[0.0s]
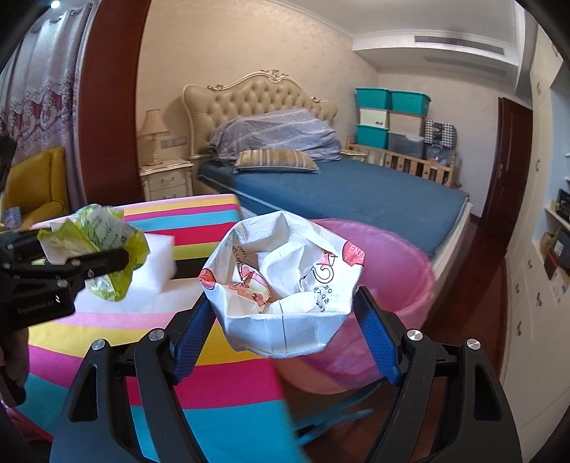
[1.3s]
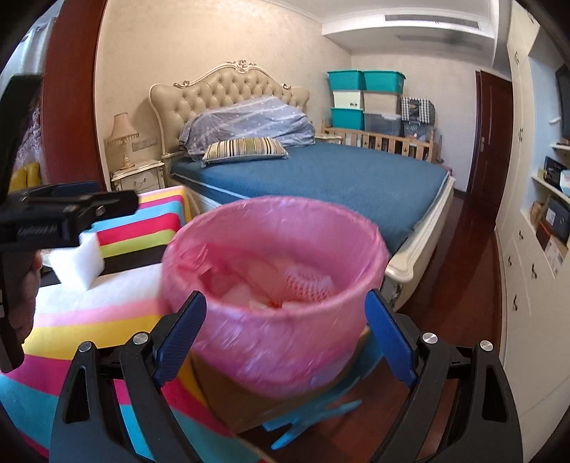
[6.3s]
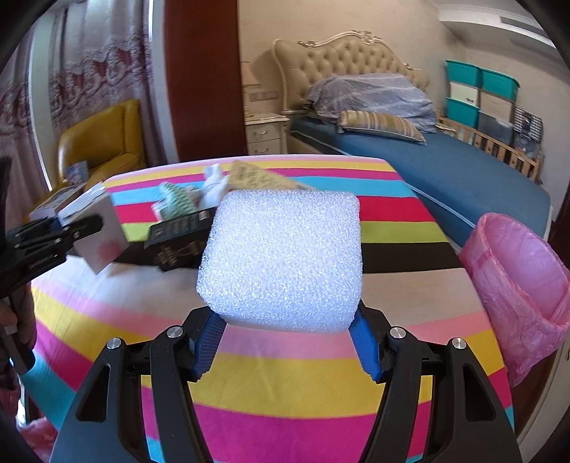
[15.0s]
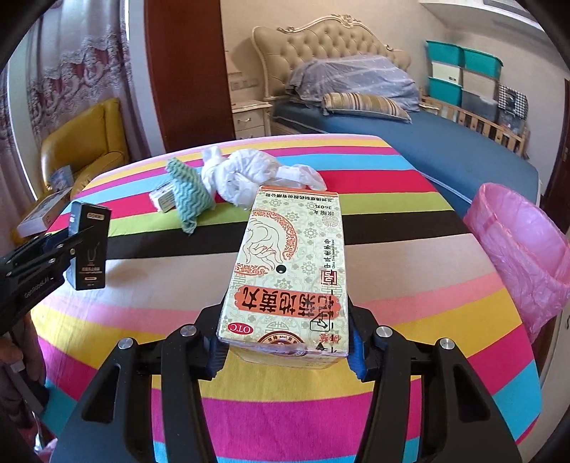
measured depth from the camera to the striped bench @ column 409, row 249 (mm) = 191
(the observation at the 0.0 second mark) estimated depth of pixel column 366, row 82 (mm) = 3037
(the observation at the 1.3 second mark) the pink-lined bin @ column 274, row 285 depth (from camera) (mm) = 336
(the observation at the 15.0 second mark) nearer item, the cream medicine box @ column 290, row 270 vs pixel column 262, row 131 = cream medicine box @ column 290, row 270
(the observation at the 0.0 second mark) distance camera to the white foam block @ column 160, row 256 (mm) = 225
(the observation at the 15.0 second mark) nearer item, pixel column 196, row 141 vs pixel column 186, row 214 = pixel column 186, row 214
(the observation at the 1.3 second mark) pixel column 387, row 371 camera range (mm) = 732
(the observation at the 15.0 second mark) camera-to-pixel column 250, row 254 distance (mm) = 102
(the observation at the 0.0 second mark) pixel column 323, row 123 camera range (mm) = 2011
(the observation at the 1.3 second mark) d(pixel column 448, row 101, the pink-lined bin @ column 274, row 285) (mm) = 3864
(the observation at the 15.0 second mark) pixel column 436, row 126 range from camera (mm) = 1137
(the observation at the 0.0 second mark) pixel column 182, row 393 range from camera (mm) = 131
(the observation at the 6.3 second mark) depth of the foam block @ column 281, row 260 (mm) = 85
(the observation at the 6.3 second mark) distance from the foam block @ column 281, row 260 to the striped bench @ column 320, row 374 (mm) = 103
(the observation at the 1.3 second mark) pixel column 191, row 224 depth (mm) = 256
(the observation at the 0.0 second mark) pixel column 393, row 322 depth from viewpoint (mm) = 78
